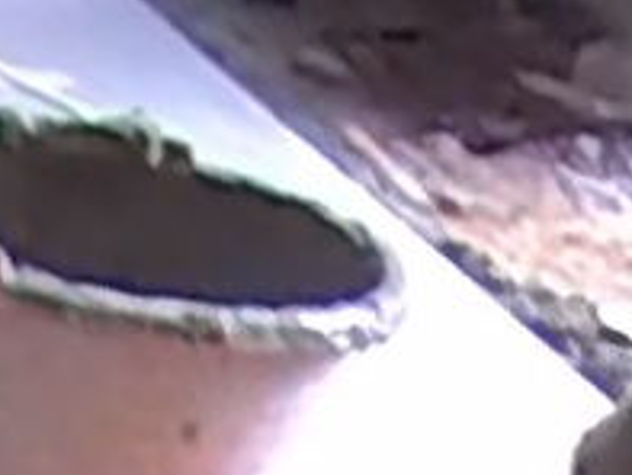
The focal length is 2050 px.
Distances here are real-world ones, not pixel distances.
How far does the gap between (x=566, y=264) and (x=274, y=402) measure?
0.89 meters

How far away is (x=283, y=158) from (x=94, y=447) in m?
1.06

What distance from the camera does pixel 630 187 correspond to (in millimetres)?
1883

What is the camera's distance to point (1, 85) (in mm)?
1886

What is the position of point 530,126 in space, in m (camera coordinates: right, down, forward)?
(0.205, -0.106, 2.015)

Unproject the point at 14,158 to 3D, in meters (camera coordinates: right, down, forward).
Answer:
(-0.141, -0.037, 0.956)

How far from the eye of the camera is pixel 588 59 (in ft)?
6.87

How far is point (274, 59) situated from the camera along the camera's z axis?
7.109 feet

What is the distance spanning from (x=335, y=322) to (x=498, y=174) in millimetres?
1086

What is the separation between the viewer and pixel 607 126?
6.534 ft

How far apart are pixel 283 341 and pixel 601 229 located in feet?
3.32

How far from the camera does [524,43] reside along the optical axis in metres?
2.15

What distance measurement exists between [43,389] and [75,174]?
190 mm

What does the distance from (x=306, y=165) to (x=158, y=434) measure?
104.4 centimetres

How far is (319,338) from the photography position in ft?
2.70

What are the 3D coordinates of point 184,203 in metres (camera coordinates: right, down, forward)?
(-0.062, -0.016, 0.966)

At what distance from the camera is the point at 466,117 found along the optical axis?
2.05 meters

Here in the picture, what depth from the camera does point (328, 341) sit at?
0.83m
